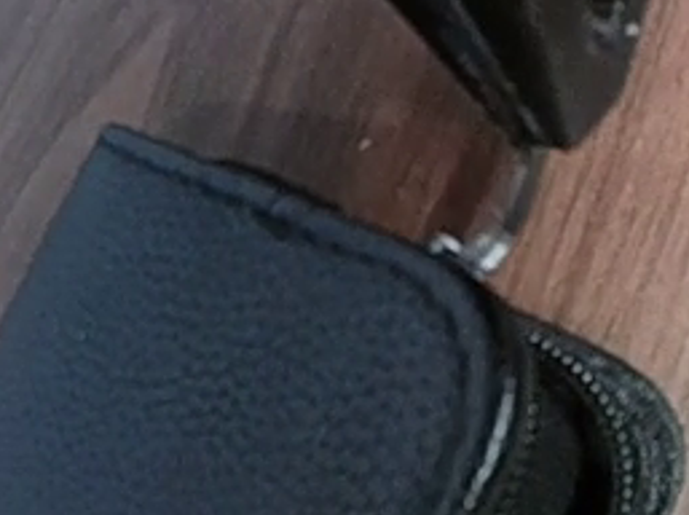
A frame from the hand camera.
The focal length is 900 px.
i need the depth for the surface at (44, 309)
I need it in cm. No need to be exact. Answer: It's about 13 cm away.
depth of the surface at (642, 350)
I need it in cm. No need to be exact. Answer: Roughly 13 cm.
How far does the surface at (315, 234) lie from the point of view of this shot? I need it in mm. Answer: It's roughly 98 mm from the lens.
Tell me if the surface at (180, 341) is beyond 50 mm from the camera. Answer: Yes
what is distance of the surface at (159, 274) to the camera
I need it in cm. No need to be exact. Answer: I'd estimate 11 cm.
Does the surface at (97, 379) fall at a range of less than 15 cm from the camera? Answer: Yes
